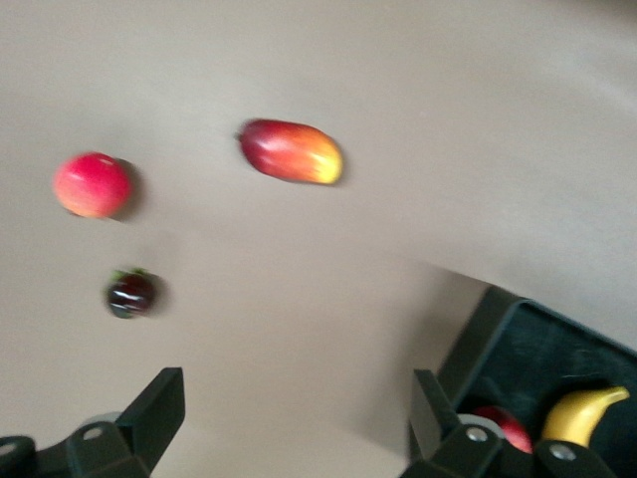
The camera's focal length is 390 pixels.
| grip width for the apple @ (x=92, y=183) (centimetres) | 7.9 |
